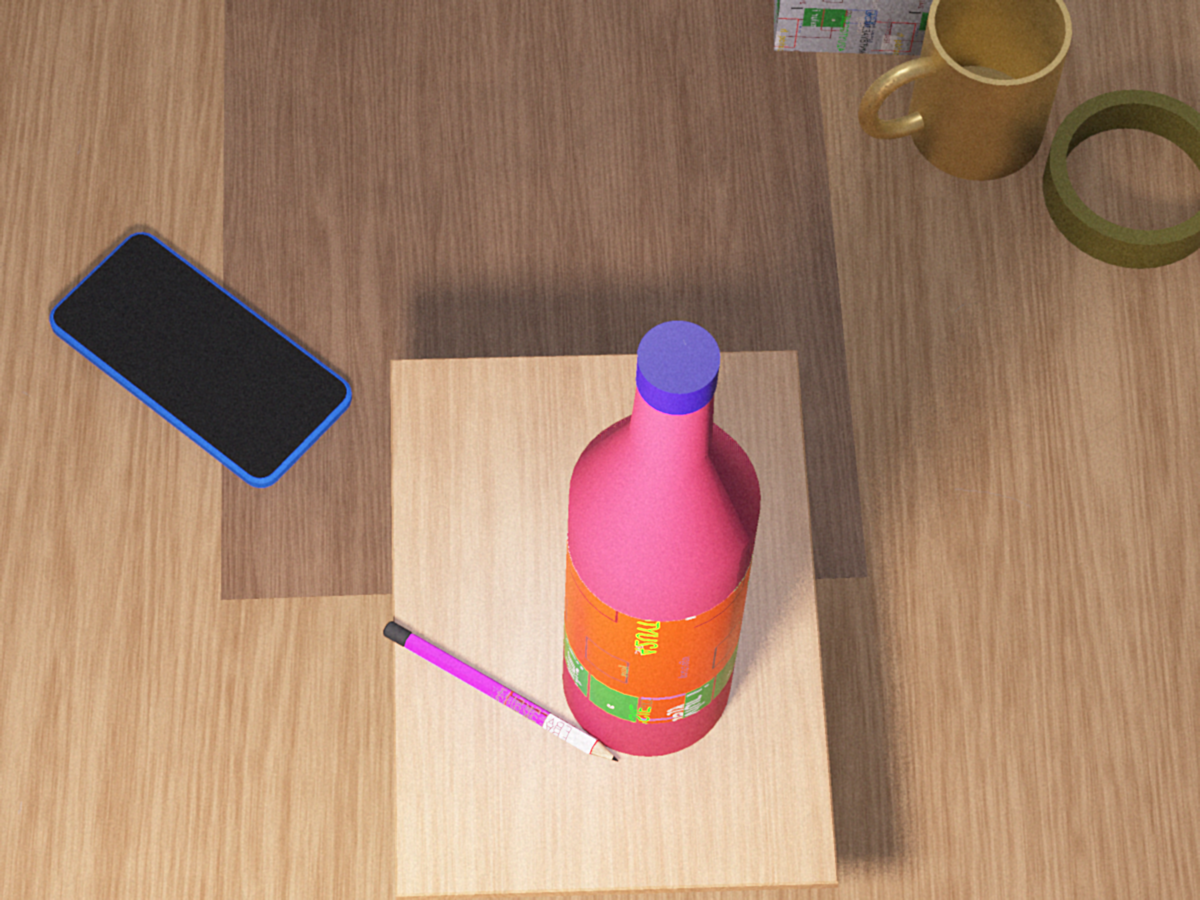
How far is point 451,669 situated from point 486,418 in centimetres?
13.1

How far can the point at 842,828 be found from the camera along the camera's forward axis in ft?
4.618

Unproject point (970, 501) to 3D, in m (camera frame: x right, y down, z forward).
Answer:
(0.181, 0.025, 1.485)

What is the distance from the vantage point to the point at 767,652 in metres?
1.374

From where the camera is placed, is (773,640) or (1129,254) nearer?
(773,640)

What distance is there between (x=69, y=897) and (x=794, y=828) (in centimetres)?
33.2

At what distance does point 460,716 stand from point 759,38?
1.452 feet

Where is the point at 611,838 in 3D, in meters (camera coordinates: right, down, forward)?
(0.005, 0.170, 1.332)

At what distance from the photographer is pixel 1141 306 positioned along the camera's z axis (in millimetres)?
1537

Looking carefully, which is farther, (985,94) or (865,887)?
(985,94)

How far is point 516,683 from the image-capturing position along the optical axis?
1364 mm

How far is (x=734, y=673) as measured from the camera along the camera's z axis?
53.89 inches

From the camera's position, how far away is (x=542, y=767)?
4.417 feet

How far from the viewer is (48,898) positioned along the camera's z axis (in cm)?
138.3

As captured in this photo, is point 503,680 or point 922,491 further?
point 922,491

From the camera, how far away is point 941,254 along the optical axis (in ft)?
5.079

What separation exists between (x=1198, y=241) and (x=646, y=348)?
0.532 metres
